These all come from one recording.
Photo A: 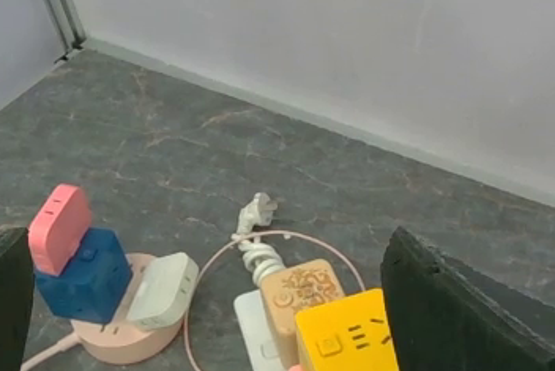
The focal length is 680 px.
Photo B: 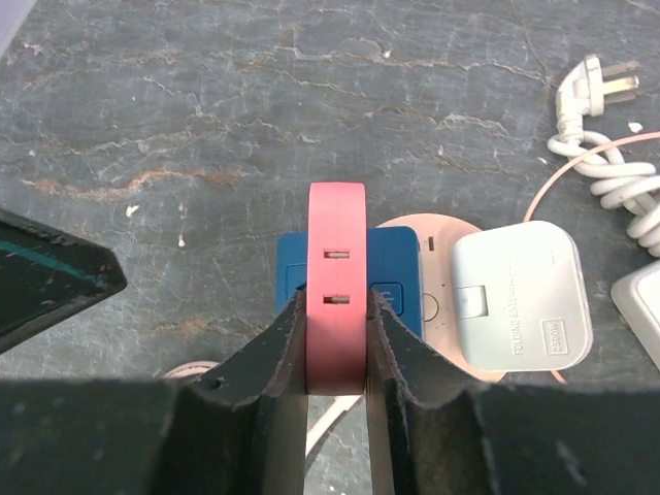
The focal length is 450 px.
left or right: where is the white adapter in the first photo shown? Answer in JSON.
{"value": "left"}
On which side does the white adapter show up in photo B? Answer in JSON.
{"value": "right"}
